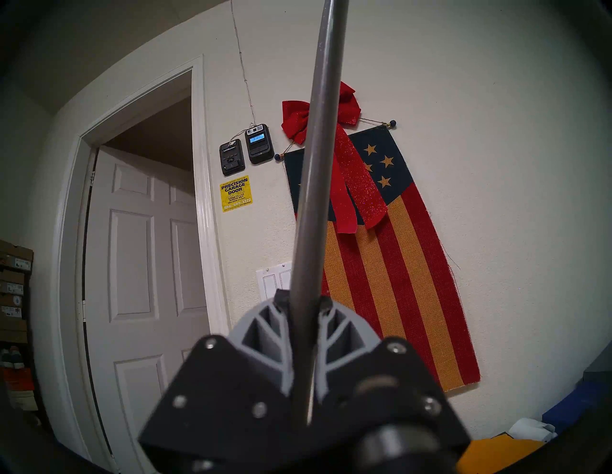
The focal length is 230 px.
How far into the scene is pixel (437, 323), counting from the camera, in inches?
5.6 inches
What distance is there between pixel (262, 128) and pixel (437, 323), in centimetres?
20.9 centimetres
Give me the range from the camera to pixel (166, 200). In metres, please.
0.292 metres
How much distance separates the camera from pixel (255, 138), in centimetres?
20.6 centimetres
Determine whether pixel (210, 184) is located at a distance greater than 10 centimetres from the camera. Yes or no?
yes
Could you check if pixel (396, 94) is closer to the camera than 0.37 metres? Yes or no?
yes
